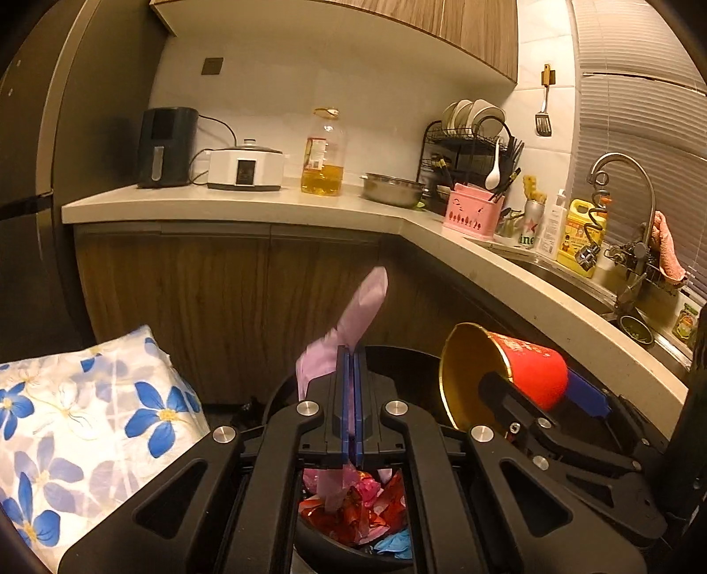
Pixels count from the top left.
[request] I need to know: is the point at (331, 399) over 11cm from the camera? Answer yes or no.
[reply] No
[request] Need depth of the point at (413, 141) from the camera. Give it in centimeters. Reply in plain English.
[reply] That's 117cm.
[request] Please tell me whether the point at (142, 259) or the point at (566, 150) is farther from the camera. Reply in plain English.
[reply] The point at (566, 150), by depth.
